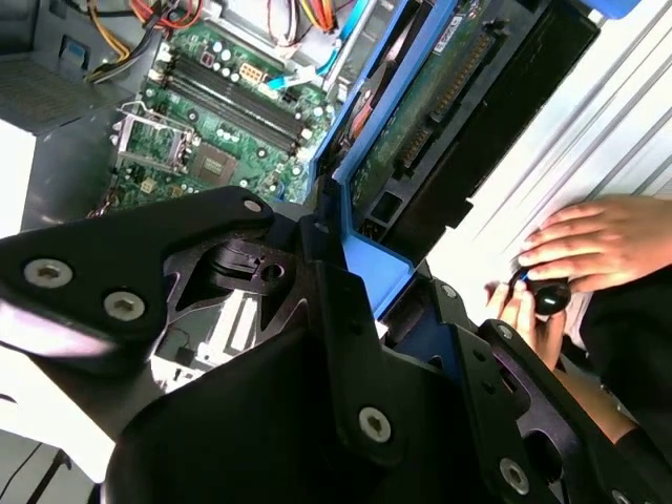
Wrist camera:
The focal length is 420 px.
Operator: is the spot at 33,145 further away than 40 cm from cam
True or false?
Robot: false
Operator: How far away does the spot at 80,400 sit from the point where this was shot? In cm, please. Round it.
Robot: approximately 6 cm
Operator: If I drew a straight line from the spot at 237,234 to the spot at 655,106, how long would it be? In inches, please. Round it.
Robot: approximately 19 in
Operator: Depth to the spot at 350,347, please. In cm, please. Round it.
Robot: approximately 8 cm
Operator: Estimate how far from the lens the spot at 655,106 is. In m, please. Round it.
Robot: approximately 0.40 m
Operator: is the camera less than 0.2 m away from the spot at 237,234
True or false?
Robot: true
